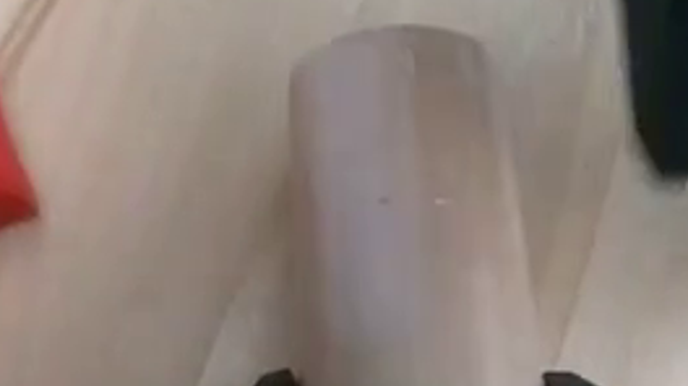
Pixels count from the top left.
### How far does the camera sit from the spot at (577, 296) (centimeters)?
12.5 centimeters

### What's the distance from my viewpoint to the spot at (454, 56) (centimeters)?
10.6 centimeters

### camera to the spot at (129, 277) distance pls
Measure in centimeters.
12.1 centimeters

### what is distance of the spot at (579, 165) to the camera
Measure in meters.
0.133 meters

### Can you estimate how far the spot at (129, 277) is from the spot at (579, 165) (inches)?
2.8 inches

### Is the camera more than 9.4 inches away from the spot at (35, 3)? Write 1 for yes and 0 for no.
0

